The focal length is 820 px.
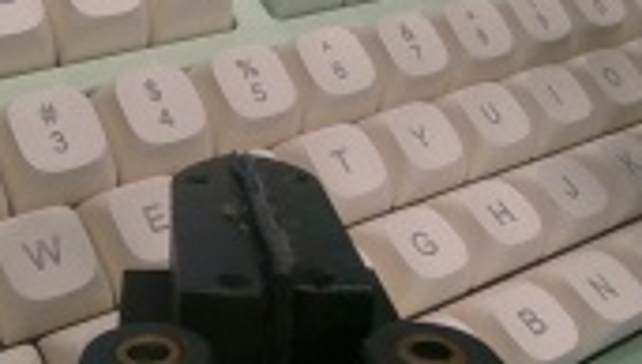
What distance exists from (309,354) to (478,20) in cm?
11.8

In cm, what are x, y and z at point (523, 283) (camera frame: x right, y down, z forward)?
(3.4, 1.8, 14.9)

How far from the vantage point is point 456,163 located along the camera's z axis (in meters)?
0.16

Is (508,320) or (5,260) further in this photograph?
(508,320)

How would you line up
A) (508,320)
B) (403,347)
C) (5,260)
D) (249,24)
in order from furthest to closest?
(249,24) > (508,320) > (5,260) > (403,347)

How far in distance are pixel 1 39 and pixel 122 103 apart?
0.074ft

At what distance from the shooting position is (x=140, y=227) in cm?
12.2

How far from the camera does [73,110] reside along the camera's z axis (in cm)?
12.6

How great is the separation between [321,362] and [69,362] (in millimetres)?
46

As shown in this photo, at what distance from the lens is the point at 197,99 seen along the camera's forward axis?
0.14 metres

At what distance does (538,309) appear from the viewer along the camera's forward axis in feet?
0.48

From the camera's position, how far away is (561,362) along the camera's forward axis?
0.14 meters

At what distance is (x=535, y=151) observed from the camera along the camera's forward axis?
17.4 centimetres

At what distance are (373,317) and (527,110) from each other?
0.11 m

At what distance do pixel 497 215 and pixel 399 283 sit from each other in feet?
0.09

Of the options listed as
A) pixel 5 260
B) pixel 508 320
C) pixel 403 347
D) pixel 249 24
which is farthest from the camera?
pixel 249 24

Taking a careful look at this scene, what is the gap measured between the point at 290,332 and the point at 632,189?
114 mm

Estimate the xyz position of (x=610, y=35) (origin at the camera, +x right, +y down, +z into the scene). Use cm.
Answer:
(6.3, -3.3, 20.1)

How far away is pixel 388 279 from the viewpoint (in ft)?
0.45

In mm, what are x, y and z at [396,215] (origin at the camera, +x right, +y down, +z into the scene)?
(12, 6, 146)

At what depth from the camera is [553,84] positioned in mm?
182

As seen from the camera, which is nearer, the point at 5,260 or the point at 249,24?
the point at 5,260
